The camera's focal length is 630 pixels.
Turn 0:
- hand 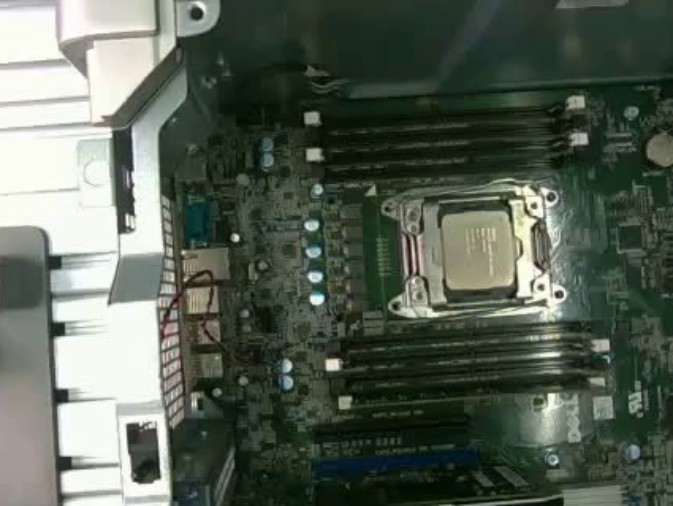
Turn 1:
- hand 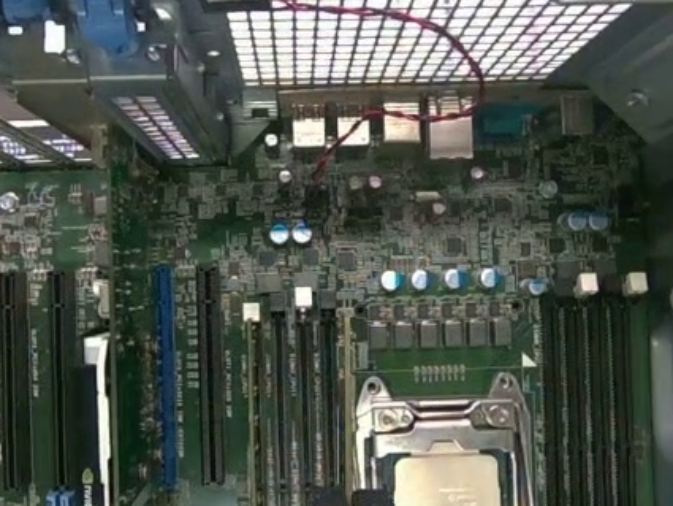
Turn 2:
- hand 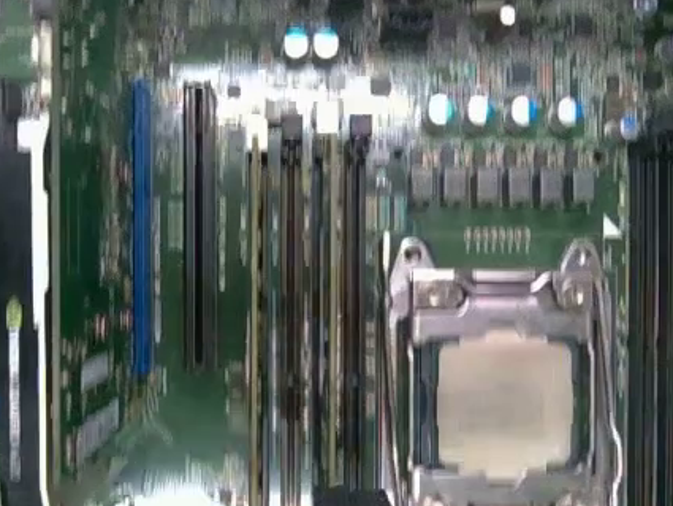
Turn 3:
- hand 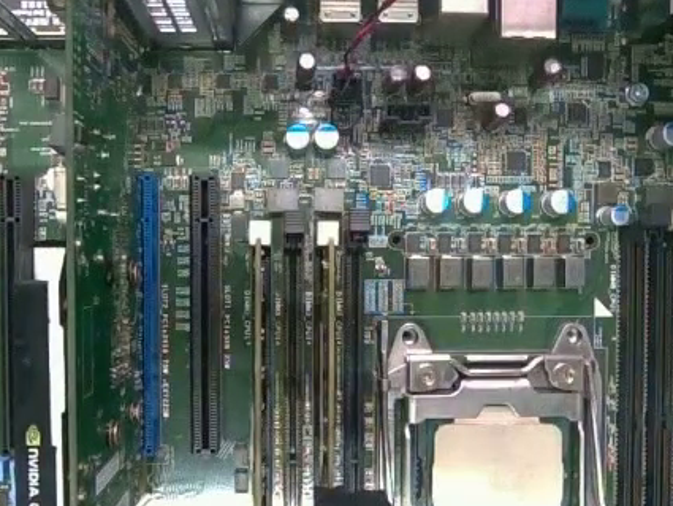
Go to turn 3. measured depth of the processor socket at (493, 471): 205 millimeters
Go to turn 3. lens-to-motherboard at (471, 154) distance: 214 millimeters
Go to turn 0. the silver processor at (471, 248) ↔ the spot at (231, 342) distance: 144 millimeters
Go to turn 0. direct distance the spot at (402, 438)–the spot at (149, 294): 200 millimeters
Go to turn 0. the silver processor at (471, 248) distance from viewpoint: 355 millimeters
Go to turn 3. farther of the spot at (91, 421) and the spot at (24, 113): the spot at (24, 113)
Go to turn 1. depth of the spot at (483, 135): 269 millimeters
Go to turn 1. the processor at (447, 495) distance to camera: 255 millimeters
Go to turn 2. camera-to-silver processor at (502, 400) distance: 198 millimeters
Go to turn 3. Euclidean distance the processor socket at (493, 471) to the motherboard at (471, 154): 105 millimeters
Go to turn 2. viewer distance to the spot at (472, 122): 200 millimeters
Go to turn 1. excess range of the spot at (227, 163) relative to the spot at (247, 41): 77 millimeters
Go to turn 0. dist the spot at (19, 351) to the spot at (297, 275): 169 millimeters
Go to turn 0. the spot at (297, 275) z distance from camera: 356 millimeters
